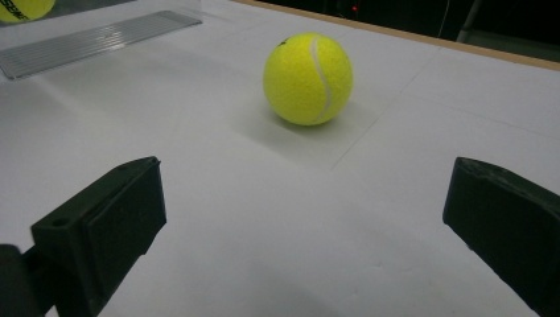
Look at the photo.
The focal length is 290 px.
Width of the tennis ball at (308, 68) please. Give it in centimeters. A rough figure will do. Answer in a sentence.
The span of the tennis ball at (308, 68) from edge to edge is 6 cm.

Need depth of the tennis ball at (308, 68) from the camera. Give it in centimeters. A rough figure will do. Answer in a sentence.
The range from the camera to the tennis ball at (308, 68) is 18 cm.

